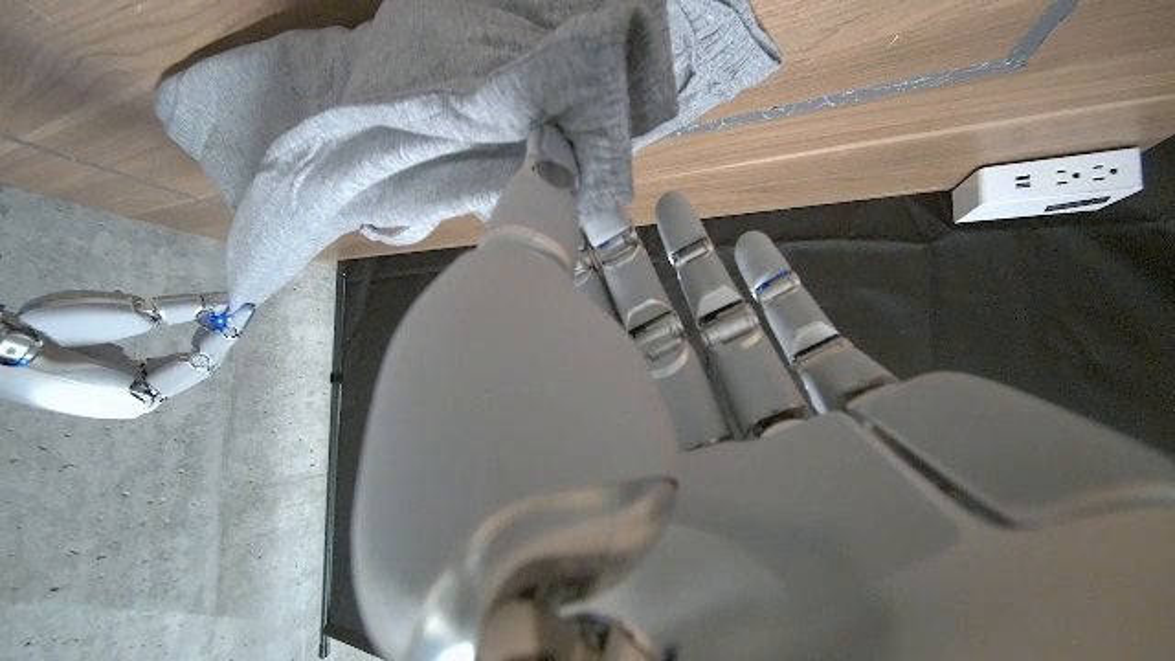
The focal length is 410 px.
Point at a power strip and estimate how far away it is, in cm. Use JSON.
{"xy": [1051, 182], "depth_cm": 47.8}
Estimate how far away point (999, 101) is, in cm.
39.0
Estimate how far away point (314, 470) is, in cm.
104.5
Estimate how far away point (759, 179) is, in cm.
55.1
